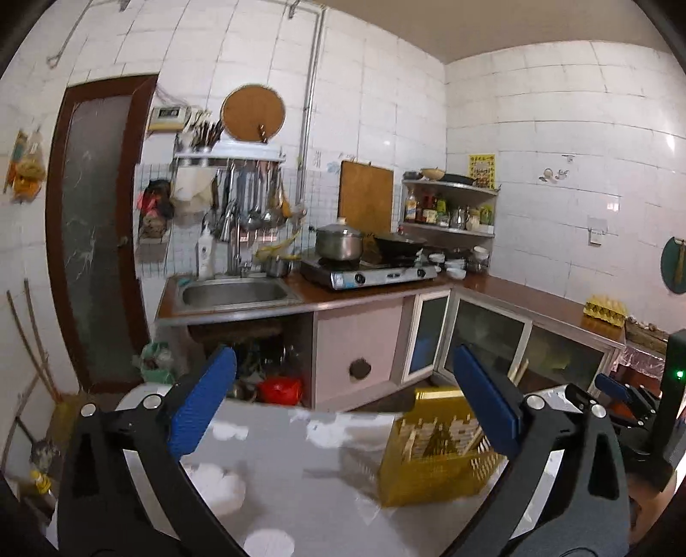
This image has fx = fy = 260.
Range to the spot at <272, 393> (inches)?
46.0 inches.
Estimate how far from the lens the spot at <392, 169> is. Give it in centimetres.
I'd say 181.2 centimetres.
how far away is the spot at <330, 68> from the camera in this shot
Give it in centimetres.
136.9 centimetres or so.
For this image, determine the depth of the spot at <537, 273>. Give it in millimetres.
Roughly 1495 millimetres.
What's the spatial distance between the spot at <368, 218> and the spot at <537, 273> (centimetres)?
About 127.7 centimetres apart.
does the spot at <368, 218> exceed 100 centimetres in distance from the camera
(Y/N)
Y
